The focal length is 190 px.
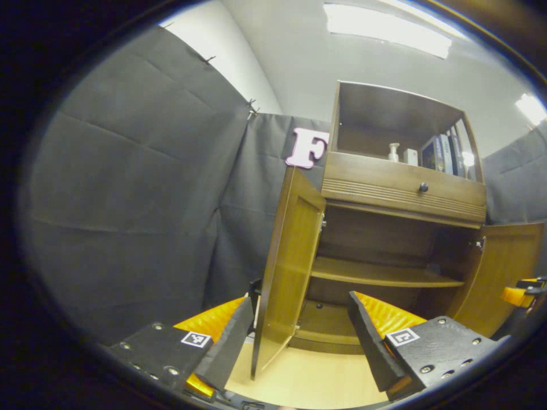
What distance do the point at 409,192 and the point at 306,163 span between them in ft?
1.387

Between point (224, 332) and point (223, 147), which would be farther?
point (223, 147)

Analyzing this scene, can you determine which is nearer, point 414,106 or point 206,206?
point 414,106

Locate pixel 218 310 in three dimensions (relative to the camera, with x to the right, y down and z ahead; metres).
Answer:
(-0.040, 0.079, 0.099)

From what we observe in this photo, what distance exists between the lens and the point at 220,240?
24.82 inches

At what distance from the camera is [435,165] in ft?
0.889

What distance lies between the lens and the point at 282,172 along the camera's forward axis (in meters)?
0.605

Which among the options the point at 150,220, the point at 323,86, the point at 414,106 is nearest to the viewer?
the point at 414,106

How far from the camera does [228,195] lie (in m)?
0.642

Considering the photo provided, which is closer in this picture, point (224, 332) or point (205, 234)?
point (224, 332)

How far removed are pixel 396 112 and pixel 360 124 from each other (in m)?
0.103

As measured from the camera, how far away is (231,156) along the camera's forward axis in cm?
67.1

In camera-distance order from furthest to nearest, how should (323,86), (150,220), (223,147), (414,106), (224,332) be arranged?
(323,86) → (223,147) → (150,220) → (414,106) → (224,332)

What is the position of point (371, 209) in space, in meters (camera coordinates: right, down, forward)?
(0.126, 0.006, 0.210)

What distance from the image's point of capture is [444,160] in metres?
0.249

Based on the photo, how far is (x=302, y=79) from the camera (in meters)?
0.985

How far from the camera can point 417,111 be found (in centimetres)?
25.6

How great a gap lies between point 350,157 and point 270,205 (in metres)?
0.390

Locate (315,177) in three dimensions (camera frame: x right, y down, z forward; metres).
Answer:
(0.134, -0.100, 0.570)

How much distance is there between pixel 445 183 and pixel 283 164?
0.499 metres

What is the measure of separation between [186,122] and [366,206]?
1.904 ft

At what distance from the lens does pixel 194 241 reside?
607 millimetres

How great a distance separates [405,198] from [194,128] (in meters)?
0.619
